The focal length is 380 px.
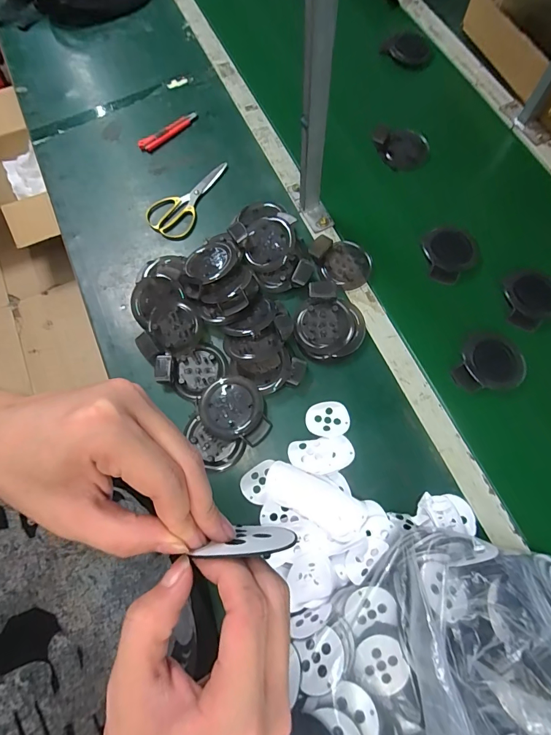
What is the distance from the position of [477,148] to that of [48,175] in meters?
0.846

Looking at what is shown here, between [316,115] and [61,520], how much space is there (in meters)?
0.553

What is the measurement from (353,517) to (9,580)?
394mm

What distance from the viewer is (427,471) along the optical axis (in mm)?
519

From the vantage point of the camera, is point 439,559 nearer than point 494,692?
No

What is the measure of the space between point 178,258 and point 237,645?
579mm

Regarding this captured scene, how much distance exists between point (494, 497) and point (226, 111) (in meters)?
0.829

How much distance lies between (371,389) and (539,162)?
0.542m

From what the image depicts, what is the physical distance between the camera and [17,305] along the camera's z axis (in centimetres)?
150.4

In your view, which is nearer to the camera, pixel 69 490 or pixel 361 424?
pixel 69 490

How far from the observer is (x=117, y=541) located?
0.167 meters

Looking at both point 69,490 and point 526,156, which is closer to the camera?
point 69,490

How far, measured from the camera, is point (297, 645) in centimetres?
41.7

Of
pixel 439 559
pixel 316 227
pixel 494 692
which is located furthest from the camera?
pixel 316 227

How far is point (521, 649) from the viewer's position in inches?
15.13

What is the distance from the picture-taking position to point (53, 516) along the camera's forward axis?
0.165 meters

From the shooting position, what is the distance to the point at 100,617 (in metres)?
0.227

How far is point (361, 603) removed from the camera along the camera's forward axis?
1.411 ft

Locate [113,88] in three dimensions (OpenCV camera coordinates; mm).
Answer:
(-335, -577, 778)

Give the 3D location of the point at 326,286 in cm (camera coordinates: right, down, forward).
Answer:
(7.7, -12.2, 56.6)

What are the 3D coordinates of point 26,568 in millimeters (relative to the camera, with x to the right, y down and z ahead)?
(-141, 114, 213)

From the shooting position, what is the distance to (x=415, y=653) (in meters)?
0.381

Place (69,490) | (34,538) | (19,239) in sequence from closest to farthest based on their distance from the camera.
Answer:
1. (69,490)
2. (34,538)
3. (19,239)
